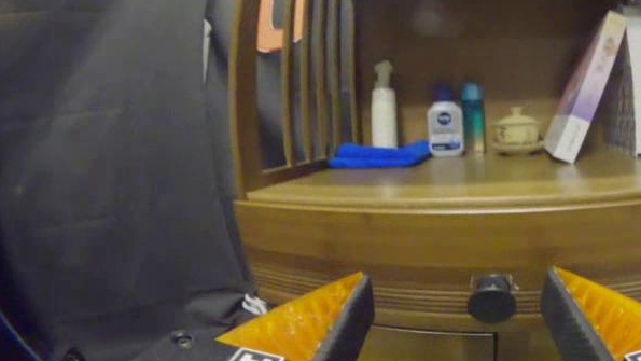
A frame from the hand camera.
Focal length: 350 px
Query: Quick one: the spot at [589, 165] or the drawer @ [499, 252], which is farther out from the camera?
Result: the spot at [589, 165]
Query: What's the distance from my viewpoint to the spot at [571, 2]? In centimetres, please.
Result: approximately 41.4 centimetres
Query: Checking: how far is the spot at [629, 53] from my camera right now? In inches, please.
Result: approximately 11.1 inches
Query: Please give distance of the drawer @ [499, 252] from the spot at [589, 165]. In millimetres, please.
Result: approximately 199 millimetres
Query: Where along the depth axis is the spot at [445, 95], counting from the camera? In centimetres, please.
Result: approximately 54.1 centimetres
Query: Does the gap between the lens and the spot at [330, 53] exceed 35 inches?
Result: no
